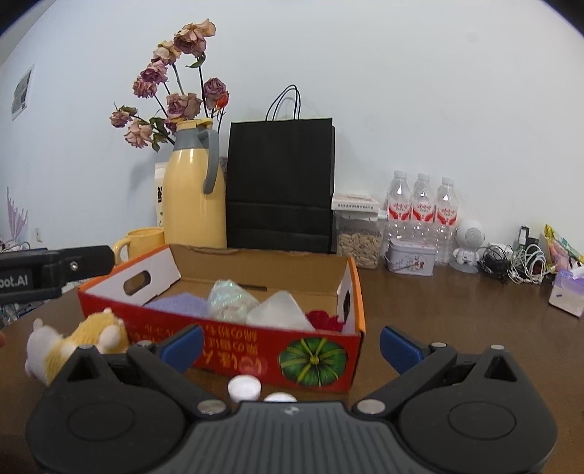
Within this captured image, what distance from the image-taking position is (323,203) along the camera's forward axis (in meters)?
0.575

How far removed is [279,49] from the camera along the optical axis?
57.9 cm

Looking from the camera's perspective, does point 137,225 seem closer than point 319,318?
No

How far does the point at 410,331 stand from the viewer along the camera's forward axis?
0.339m

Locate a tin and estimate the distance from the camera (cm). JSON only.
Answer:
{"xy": [411, 257], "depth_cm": 54.7}

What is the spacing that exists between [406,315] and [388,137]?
1.509ft

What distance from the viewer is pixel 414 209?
1.961 feet

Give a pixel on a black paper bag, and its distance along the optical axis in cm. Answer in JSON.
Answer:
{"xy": [279, 186], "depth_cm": 59.4}

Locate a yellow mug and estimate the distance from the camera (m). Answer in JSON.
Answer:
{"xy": [144, 243], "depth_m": 0.517}

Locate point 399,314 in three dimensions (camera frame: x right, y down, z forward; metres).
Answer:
(0.163, 0.077, 0.385)

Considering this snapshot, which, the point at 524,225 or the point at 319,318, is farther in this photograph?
the point at 524,225

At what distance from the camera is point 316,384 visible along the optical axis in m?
0.230

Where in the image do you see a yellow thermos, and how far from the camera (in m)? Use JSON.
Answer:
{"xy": [193, 190], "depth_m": 0.489}

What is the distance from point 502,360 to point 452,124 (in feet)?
2.328

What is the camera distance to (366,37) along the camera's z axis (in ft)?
1.700

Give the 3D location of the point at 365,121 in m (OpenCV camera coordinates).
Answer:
(0.185, -0.360, 0.602)

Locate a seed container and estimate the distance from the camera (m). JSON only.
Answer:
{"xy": [356, 233], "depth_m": 0.568}

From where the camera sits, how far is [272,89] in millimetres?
624

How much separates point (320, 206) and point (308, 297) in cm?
23.3

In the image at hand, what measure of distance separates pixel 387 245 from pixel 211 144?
17.57 inches

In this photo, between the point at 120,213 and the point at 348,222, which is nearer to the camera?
the point at 348,222

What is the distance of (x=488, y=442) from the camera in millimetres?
36

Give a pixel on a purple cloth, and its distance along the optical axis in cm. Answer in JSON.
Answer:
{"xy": [179, 305], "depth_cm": 35.9}
